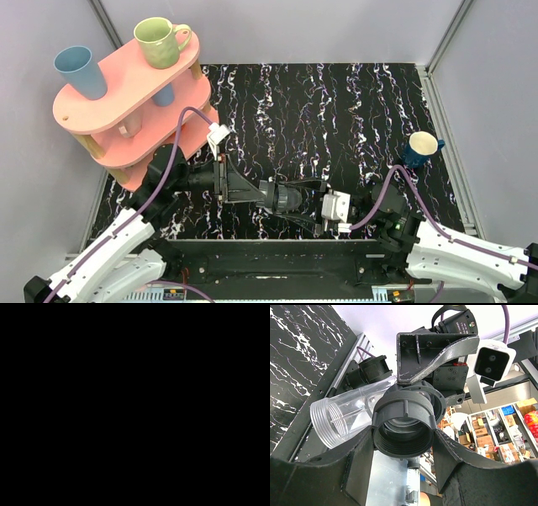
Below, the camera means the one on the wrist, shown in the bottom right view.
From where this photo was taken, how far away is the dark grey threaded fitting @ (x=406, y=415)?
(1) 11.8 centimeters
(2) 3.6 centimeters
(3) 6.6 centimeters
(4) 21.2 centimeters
1
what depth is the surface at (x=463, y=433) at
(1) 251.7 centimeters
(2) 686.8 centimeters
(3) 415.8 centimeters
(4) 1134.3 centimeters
3
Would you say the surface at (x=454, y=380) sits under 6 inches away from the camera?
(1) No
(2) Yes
1
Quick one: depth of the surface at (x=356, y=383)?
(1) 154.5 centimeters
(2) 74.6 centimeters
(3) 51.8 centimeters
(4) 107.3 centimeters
3
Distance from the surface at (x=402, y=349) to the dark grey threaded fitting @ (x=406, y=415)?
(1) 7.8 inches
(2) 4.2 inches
2
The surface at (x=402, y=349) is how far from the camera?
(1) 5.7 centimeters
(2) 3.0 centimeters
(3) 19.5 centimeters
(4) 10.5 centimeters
3
